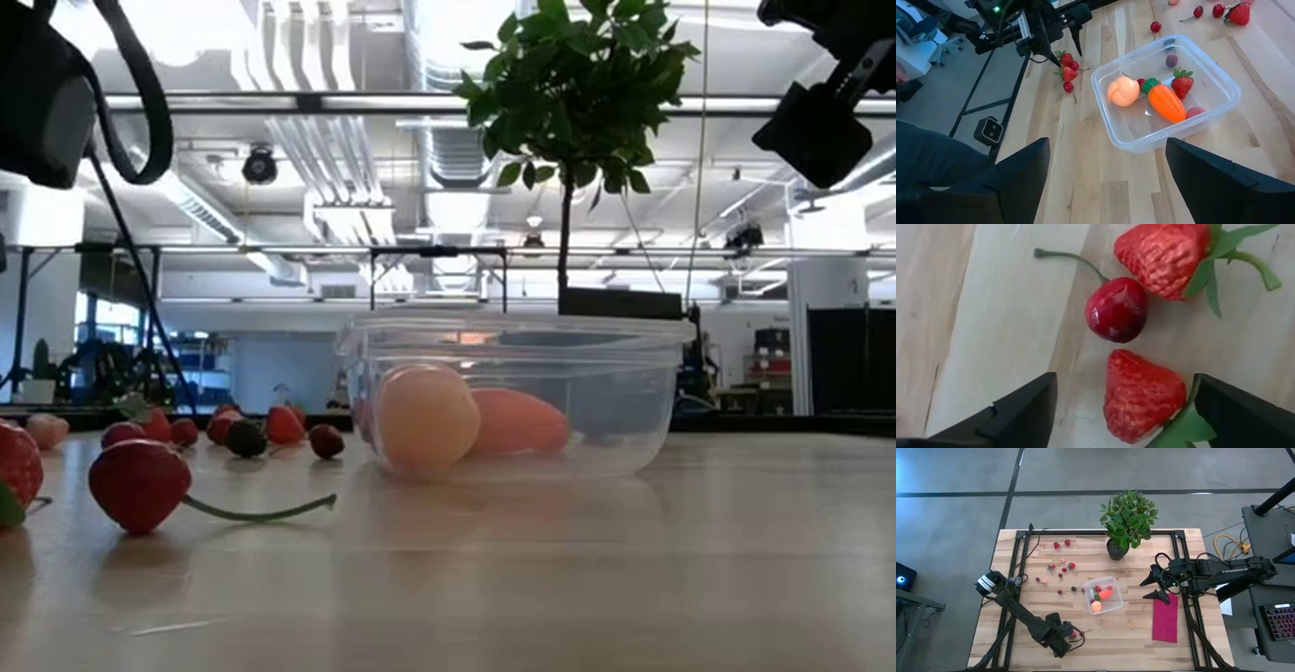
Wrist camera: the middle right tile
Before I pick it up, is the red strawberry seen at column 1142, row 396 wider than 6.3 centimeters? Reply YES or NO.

NO

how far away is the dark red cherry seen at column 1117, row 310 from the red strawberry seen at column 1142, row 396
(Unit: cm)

3.2

